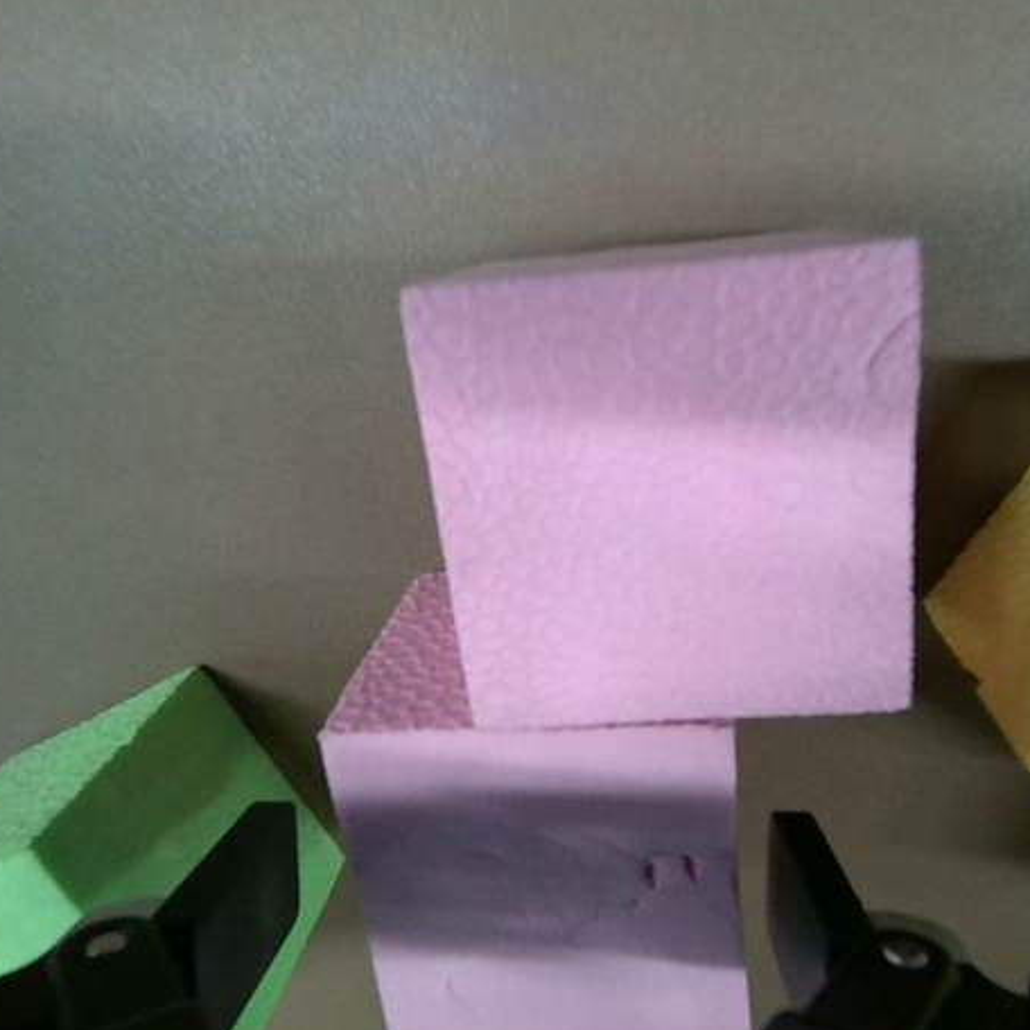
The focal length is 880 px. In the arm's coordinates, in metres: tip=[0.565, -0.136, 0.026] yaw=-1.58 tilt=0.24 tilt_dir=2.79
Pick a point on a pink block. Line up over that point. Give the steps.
Pink block: at (547, 870)
Where the gripper would land: (532, 860)
Gap right in the picture ≈ 0.007 m
Gap up in the picture ≈ 0.020 m
Picture right, in the arm's axes = (cos(yaw), sin(yaw)) = (cos(-1.58), sin(-1.58)) = (-0.009, -1.000)
Picture up, in the arm's axes = (-sin(yaw), cos(yaw)) = (1.000, -0.009)
Move = gap right × picture right + gap up × picture up = 0.007 × (-0.009, -1.000) + 0.020 × (1.000, -0.009) = (0.020, -0.007) m
New position = tip + move = (0.565, -0.136) + (0.020, -0.007) = (0.585, -0.143) m
Length of the move = √(0.020² + (-0.007)²) = 0.021 m
Lined up before the move (within 0.02 m)? 0.021 ≥ 0.02, so no
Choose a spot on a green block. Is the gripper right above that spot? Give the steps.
Green block: at (95, 818)
Where the gripper would land: (532, 860)
Gap right in the picture ≈ -0.078 m
Gap up in the picture ≈ 0.013 m
Picture right, in the arm's axes = (cos(yaw), sin(yaw)) = (cos(-1.58), sin(-1.58)) = (-0.009, -1.000)
Picture up, in the arm's axes = (-sin(yaw), cos(yaw)) = (1.000, -0.009)
Move = gap right × picture right + gap up × picture up = -0.078 × (-0.009, -1.000) + 0.013 × (1.000, -0.009) = (0.014, 0.078) m
New position = tip + move = (0.565, -0.136) + (0.014, 0.078) = (0.579, -0.058) m
Length of the move = √(0.014² + 0.078²) = 0.079 m
Lined up (within 0.02 m)? 0.079 ≥ 0.02, so no
